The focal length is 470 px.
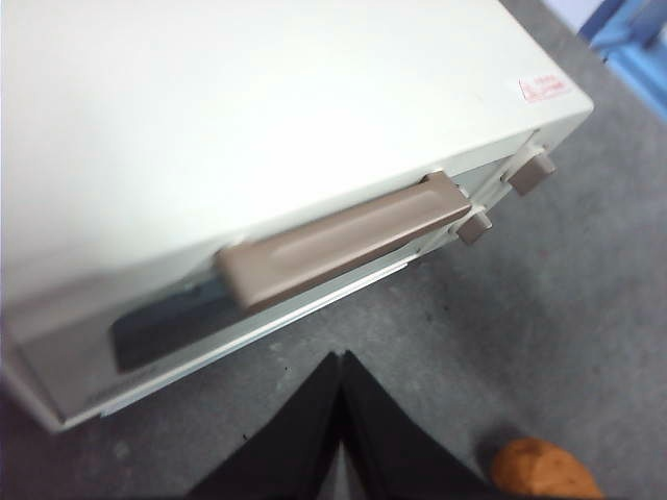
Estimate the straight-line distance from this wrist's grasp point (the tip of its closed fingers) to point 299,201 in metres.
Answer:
0.10

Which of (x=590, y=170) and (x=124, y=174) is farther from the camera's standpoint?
(x=590, y=170)

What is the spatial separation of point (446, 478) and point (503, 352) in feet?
1.35

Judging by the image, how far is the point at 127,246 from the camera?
168 millimetres

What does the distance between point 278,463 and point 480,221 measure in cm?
35.4

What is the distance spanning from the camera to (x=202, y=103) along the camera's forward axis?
0.21 m

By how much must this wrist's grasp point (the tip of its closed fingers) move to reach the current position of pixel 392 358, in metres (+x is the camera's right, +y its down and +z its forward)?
(0.043, 0.064, 0.286)

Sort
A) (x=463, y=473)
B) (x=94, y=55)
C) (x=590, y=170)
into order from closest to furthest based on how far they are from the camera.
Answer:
(x=463, y=473) → (x=94, y=55) → (x=590, y=170)

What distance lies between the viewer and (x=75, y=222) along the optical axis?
166 mm

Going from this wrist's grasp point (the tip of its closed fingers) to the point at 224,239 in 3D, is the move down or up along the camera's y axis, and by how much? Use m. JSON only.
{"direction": "up", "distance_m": 0.034}

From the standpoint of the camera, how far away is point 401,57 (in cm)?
27.6

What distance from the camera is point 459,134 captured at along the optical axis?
25.8 cm

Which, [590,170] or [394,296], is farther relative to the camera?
[590,170]

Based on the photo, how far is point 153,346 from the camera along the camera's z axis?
25.1cm

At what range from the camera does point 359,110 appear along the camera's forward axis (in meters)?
0.24

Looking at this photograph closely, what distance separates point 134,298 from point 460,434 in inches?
11.89

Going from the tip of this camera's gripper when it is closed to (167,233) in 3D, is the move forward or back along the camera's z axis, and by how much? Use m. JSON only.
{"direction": "forward", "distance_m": 0.052}

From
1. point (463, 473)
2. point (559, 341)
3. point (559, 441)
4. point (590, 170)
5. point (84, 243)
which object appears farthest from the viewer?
point (590, 170)

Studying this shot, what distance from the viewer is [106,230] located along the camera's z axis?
168 mm

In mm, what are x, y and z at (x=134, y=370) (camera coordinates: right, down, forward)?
(-117, 68, 269)

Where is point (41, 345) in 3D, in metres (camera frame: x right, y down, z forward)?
(-0.114, 0.036, 0.181)

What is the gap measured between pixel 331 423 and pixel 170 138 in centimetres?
14.4

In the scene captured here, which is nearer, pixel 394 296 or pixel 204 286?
pixel 204 286

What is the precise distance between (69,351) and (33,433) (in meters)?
0.15

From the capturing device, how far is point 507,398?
425 millimetres

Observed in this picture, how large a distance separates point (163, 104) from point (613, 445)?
1.532ft

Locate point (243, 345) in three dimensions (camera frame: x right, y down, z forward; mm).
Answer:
(-74, 71, 356)
